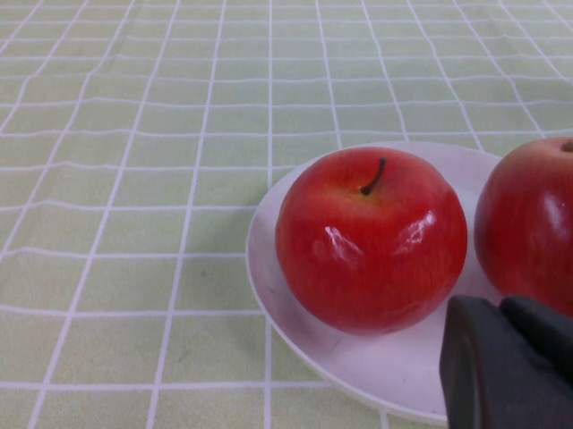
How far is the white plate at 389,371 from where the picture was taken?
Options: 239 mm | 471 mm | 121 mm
239 mm
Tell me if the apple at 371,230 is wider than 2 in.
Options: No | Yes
Yes
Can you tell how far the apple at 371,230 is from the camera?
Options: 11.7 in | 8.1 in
8.1 in
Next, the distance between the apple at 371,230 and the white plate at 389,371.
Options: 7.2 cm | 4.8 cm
7.2 cm
